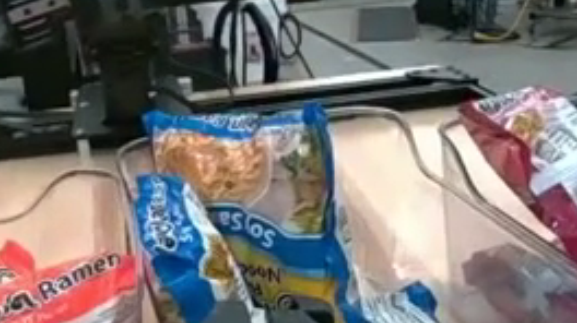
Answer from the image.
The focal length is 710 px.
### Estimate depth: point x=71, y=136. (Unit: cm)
71.1

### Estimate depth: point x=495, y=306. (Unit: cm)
38.5

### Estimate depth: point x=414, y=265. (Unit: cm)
44.1

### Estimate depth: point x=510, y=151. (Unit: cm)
33.6

